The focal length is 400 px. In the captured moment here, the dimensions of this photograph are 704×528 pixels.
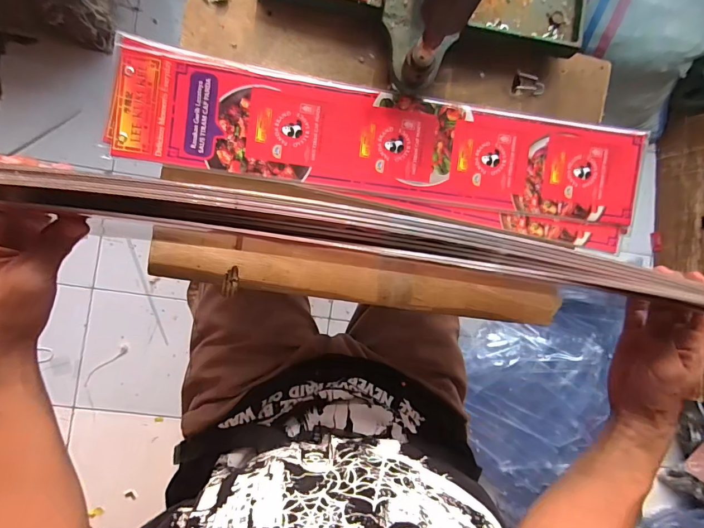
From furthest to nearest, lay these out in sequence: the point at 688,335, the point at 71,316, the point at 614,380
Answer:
the point at 71,316
the point at 614,380
the point at 688,335

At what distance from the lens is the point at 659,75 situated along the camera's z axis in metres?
1.020

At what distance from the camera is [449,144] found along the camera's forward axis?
1.419 ft

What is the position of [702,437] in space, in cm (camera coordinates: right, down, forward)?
(99.5, 49.2, 114.4)

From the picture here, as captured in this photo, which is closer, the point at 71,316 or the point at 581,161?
the point at 581,161

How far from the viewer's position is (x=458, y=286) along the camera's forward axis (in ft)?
1.476

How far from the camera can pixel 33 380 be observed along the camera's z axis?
307 mm

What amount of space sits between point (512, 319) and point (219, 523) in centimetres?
37.1

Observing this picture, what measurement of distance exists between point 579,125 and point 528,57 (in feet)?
0.307

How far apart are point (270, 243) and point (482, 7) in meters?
0.341

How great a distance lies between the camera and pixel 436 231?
0.303m

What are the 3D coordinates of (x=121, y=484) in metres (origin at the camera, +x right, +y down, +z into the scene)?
(-0.612, 0.586, 1.070)

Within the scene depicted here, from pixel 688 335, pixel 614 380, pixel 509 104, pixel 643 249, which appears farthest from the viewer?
pixel 643 249

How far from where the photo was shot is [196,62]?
0.398 metres

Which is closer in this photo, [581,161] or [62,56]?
[581,161]

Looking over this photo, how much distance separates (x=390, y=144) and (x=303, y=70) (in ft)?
0.393

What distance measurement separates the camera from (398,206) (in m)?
0.430

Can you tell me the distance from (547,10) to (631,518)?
1.694 feet

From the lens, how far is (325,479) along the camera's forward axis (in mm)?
272

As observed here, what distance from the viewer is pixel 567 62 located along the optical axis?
0.460 metres

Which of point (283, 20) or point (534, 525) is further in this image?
point (283, 20)

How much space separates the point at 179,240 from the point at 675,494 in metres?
1.567

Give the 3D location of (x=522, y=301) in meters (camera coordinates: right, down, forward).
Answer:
(0.197, 0.043, 0.465)
